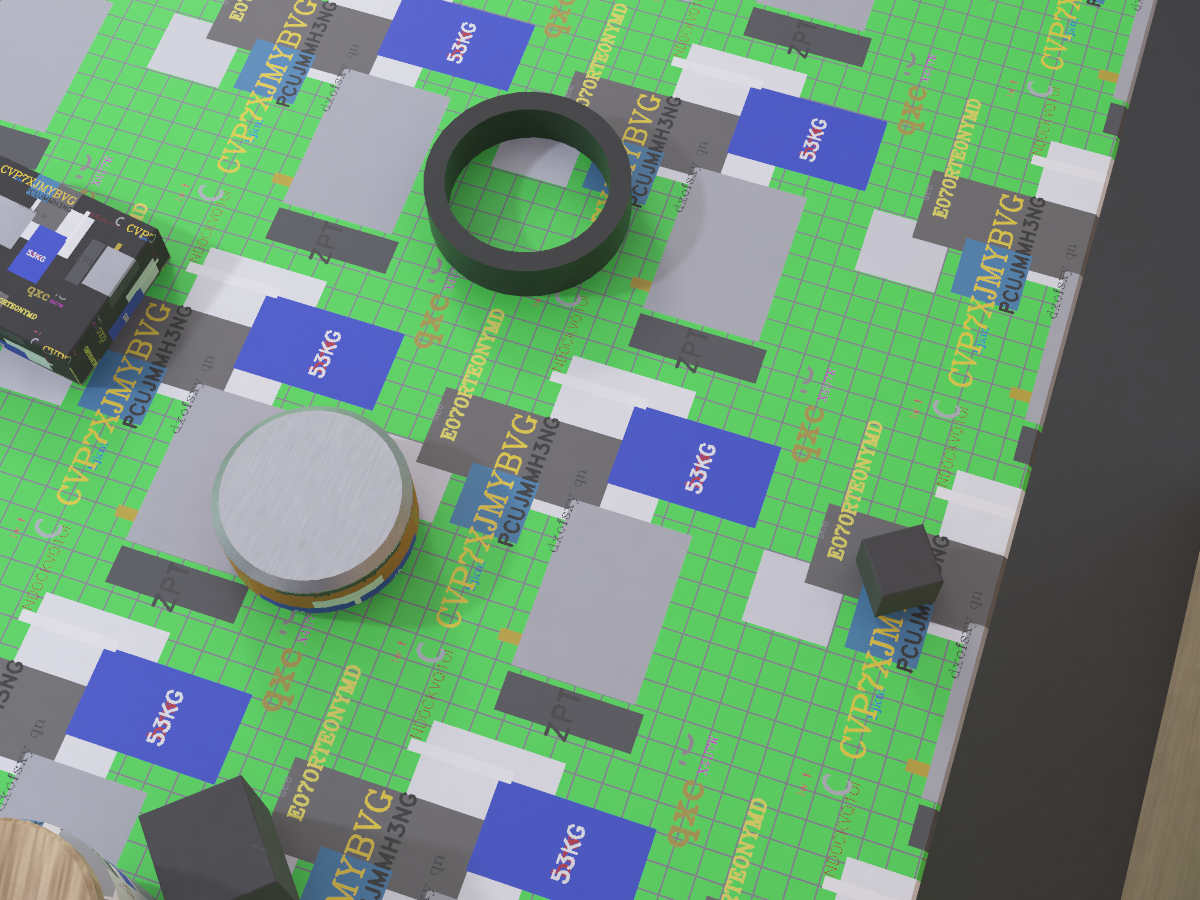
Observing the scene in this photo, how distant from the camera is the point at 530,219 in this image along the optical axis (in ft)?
2.886

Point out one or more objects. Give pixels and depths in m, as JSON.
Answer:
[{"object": "cube", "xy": [899, 570], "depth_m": 0.780}]

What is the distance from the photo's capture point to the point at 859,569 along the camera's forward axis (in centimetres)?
80.6

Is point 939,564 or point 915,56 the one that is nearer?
point 939,564

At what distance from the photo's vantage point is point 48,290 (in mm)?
836

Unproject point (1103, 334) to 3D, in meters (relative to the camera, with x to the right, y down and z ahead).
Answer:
(0.460, -0.106, 1.719)

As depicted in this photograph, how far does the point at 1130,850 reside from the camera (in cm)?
153.3

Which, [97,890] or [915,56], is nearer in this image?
[97,890]

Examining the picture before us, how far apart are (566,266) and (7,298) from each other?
249mm

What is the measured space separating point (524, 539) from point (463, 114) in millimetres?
206

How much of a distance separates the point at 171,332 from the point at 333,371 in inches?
3.07

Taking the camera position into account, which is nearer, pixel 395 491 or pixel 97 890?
pixel 97 890

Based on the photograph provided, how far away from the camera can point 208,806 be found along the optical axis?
27.93 inches

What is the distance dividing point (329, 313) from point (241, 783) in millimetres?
241

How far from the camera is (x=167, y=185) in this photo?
0.890 metres

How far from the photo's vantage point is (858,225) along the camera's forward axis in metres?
0.876

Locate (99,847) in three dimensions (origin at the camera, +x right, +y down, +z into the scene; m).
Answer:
(-0.204, 0.162, 0.766)

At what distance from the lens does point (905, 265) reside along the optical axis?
2.846ft
